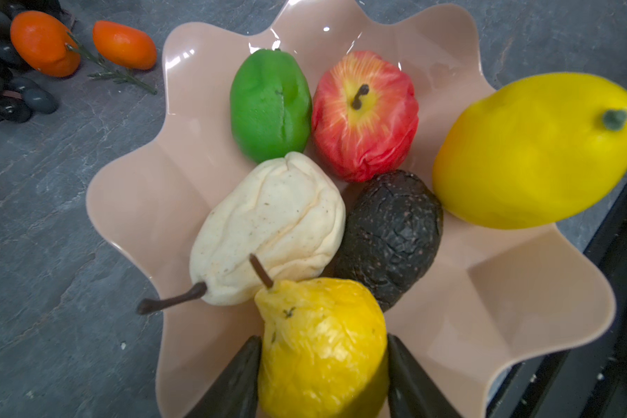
<question>If the red apple were in the middle of the frame, which direction, left or right, would the camera turn to put the smooth yellow lemon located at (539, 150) there instead?</question>
<answer>right</answer>
<question>Which way would a fan aimed from the smooth yellow lemon at the red apple push the air, left or right as seen by the camera?</question>
<answer>left</answer>
